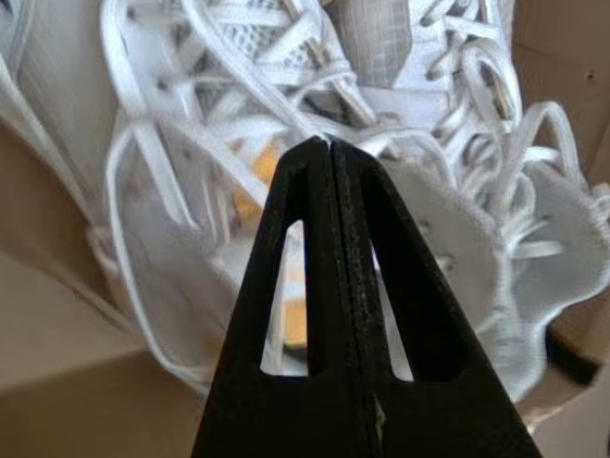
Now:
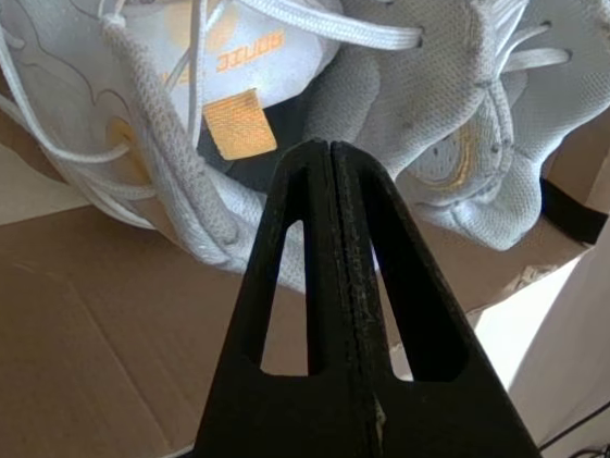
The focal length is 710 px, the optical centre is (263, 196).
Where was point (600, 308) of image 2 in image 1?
[586, 421]
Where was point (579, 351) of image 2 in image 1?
out of view
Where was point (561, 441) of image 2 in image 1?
out of view
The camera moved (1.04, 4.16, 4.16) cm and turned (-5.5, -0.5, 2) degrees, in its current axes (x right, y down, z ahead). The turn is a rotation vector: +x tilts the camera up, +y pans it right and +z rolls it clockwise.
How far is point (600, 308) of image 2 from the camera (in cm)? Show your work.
Match in image 1: (586, 421)
Lens distortion: small
With the camera's turn undone = (586, 421) rotated by (5.5, 0.5, -2) degrees = (592, 338)
Parallax in y = 338 - 308 = 30 px
Pixels from centre = 338 - 196 = 142 px
Depth = (focal length * move down - pixels from centre * move ahead) / parallax = (710 * 4.16 - 142 * 4.16) / 30 = (2953.6 - 590.72) / 30 = 2362.88 / 30 = 78.8 cm
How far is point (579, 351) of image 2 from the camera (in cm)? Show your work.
Match in image 1: out of view, so can't triangulate
Depth by eye ~ 81.0 cm
